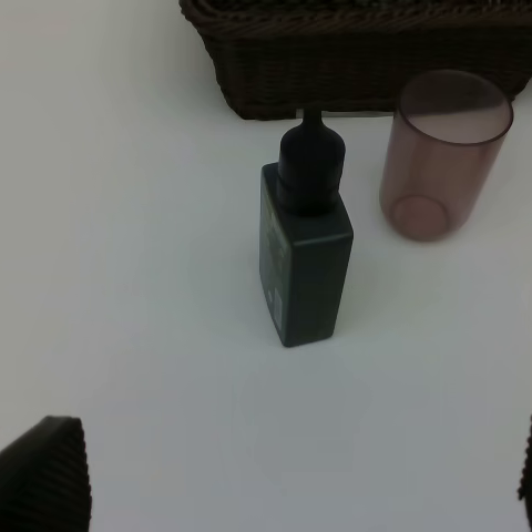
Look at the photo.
Compute the position of the mauve cup relative to the camera in m. Axis convention: x right, y down, z forward. Answer: (0.101, -0.091, 0.414)
